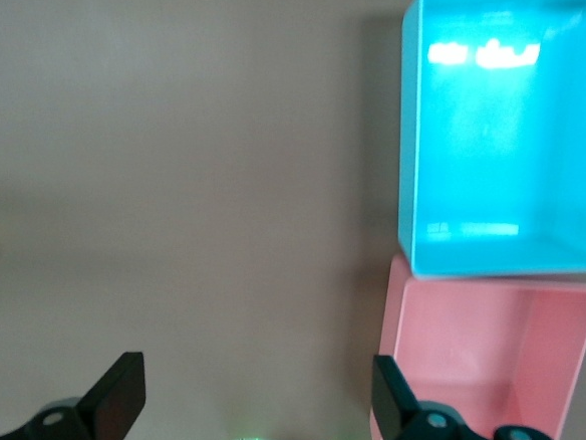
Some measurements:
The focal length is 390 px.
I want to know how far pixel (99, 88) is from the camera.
0.403 m.
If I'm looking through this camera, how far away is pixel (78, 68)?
0.395 m.
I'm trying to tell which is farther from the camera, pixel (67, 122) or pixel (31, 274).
Pixel (31, 274).
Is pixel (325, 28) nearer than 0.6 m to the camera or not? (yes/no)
Yes.
